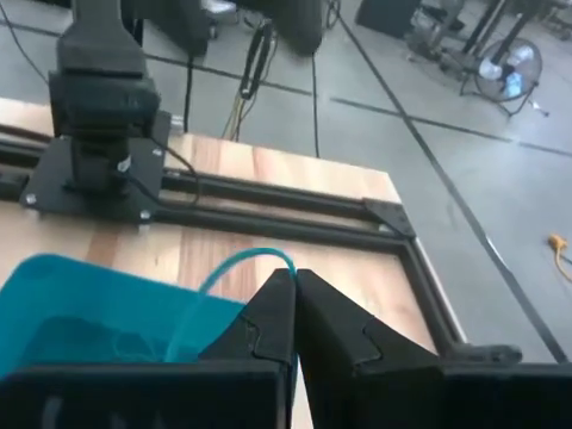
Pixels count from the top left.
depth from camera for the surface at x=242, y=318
Around 7.4 centimeters.
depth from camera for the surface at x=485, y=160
Around 301.4 centimeters.
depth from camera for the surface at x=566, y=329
Around 188.8 centimeters.
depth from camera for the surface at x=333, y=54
Around 375.7 centimeters.
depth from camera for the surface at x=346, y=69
Around 355.6 centimeters.
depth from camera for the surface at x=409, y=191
Around 236.1 centimeters.
